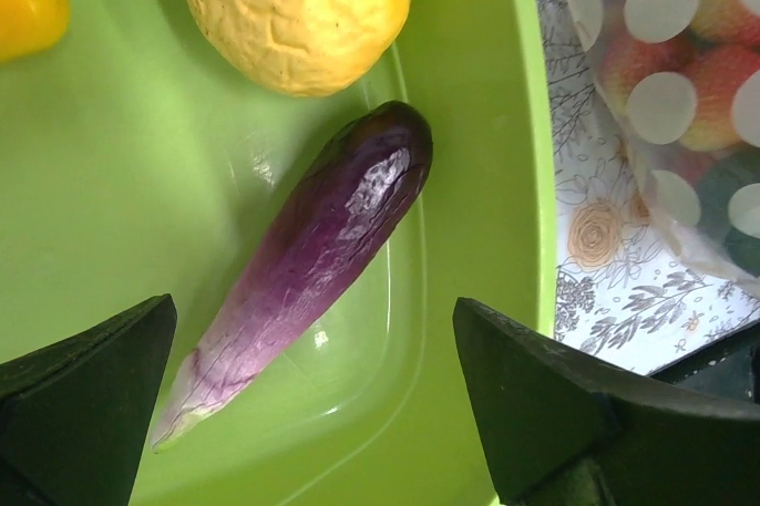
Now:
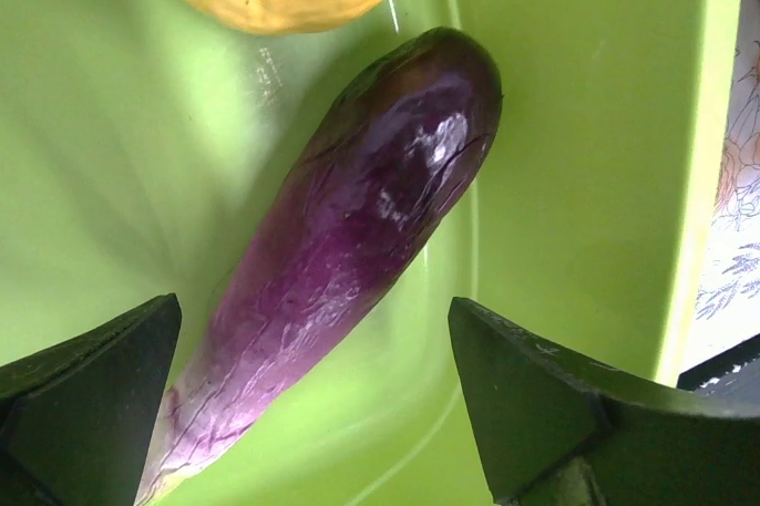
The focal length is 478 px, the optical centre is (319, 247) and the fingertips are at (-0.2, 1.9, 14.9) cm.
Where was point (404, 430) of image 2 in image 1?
[374, 413]
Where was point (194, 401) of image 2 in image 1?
[213, 352]
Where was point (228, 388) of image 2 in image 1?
[241, 339]
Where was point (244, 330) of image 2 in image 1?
[256, 294]
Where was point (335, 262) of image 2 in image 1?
[323, 242]
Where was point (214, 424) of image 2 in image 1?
[227, 371]
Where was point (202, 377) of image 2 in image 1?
[221, 331]
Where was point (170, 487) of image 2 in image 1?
[186, 427]
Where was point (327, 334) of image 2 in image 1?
[316, 301]
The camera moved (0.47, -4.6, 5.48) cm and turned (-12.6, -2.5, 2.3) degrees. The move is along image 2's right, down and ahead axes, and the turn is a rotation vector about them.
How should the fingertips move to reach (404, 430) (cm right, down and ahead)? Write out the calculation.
Match in image 1: (374, 413)
Lens distortion: small
With the camera's turn undone = (374, 413) rotated by (12.6, 2.5, -2.3) degrees = (396, 300)
Disparity in y = 300 - 430 = -130 px
Pixels from centre = 300 - 247 = 53 px
Depth = (focal length * move down - pixels from centre * move ahead) / disparity = (478 * (-4.6) - 53 * 5.48) / (-130) = (-2198.8 - 290.44) / (-130) = -2489.24 / (-130) = 19.1 cm
Right of the camera = (x - centre x) * depth / focal length = (404 - 319) * 19.1 / 478 = 3.4 cm
Down from the camera = (y - centre y) * depth / focal length = (430 - 247) * 19.1 / 478 = 7.3 cm
Offset = (right, down, depth) - fingertips = (3.4, 7.3, 19.1) - (-0.2, 1.9, 14.9) = (3.6, 5.4, 4.2) cm
If I closed now, would that point be between the fingertips? no
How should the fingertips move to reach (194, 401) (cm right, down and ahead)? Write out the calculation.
Match in image 1: (213, 352)
Lens distortion: small
With the camera's turn undone = (213, 352) rotated by (12.6, 2.5, -2.3) degrees = (239, 248)
Disparity in y = 248 - 401 = -153 px
Pixels from centre = 248 - 247 = 1 px
Depth = (focal length * move down - pixels from centre * move ahead) / disparity = (478 * (-4.6) - 1 * 5.48) / (-153) = (-2198.8 - 5.48) / (-153) = -2204.28 / (-153) = 14.4 cm
Right of the camera = (x - centre x) * depth / focal length = (194 - 319) * 14.4 / 478 = -3.8 cm
Down from the camera = (y - centre y) * depth / focal length = (401 - 247) * 14.4 / 478 = 4.6 cm
Offset = (right, down, depth) - fingertips = (-3.8, 4.6, 14.4) - (-0.2, 1.9, 14.9) = (-3.6, 2.7, -0.5) cm
If I closed now, would that point be between the fingertips? maybe
